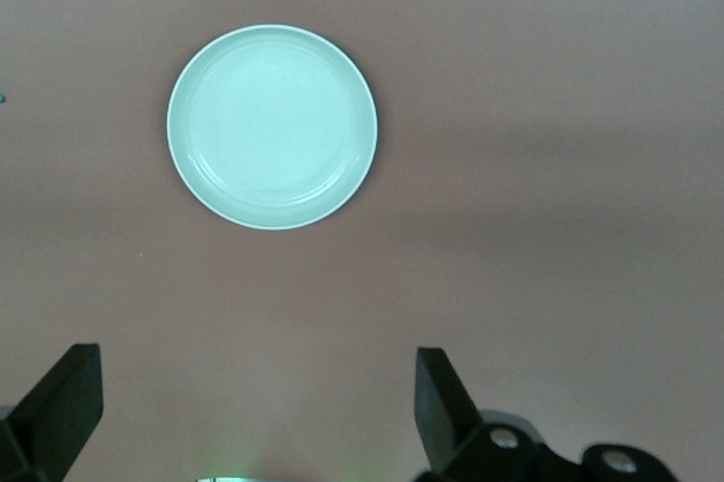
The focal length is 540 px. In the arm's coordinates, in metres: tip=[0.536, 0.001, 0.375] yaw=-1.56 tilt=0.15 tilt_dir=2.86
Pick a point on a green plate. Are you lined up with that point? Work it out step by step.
Green plate: pixel (271, 126)
Where the gripper would land: (300, 129)
Error right in the image ≈ -0.028 m
Error up in the image ≈ 0.002 m
Image right, in the arm's axes = (cos(yaw), sin(yaw)) = (cos(-1.56), sin(-1.56)) = (0.011, -1.000)
Image up, in the arm's axes = (-sin(yaw), cos(yaw)) = (1.000, 0.011)
Move = error right × image right + error up × image up = -0.028 × (0.011, -1.000) + 0.002 × (1.000, 0.011) = (0.002, 0.028) m
Goal = tip + move = (0.536, 0.001) + (0.002, 0.028) = (0.538, 0.029) m
Distance to move = √(0.002² + 0.028²) = 0.028 m
Lined up (within 0.02 m)? 0.028 ≥ 0.02, so no
